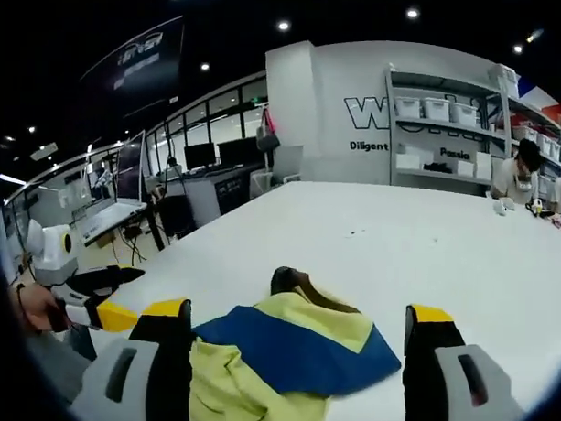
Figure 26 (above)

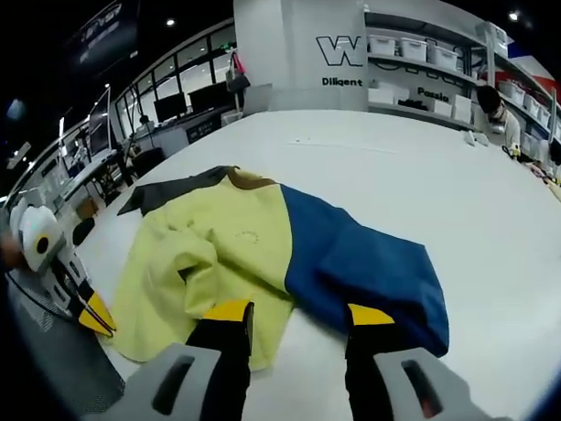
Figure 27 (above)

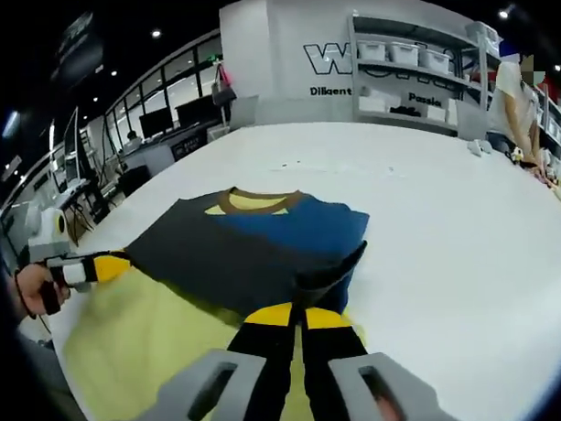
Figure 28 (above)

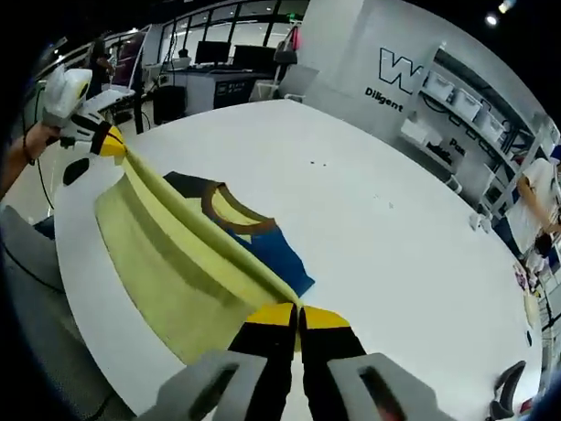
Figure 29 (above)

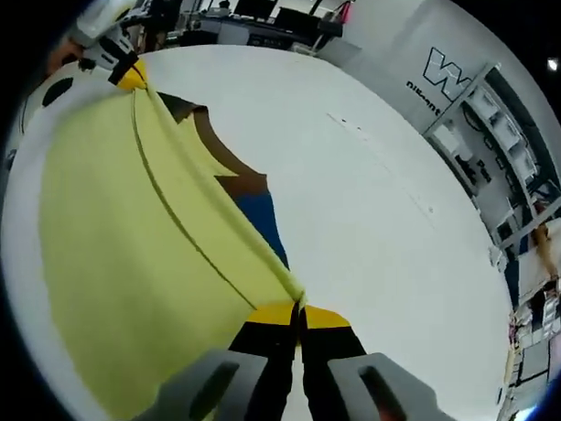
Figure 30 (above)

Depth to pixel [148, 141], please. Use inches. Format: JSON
{"answer_in": 5.5}
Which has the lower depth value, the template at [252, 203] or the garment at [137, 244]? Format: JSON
{"answer": "garment"}
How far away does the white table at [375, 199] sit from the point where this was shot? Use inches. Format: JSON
{"answer_in": 8.6}
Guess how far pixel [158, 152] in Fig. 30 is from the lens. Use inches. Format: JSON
{"answer_in": 5.5}
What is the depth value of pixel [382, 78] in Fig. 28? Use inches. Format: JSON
{"answer_in": 68.5}
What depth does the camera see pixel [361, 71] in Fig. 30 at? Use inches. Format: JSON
{"answer_in": 71.5}
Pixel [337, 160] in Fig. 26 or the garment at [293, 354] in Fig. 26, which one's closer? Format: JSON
{"answer": "garment at [293, 354] in Fig. 26"}
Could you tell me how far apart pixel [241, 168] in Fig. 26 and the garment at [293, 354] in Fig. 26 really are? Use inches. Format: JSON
{"answer_in": 94.6}
